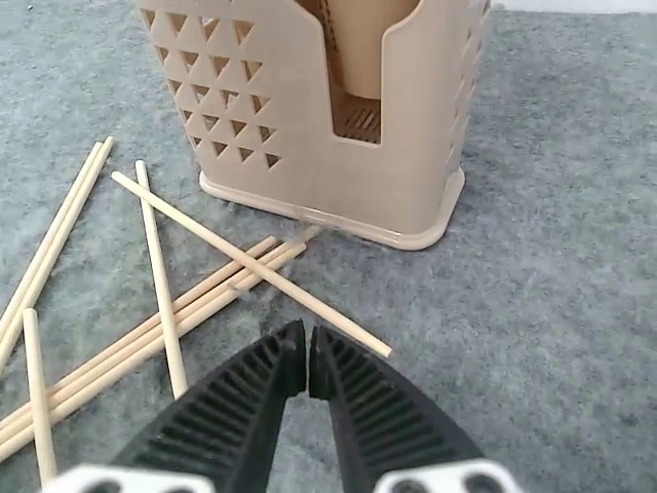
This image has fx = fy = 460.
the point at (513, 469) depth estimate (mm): 170
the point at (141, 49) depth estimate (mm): 373
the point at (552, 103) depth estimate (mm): 296
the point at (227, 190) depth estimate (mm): 264
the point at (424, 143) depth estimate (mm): 185
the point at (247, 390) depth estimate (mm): 99
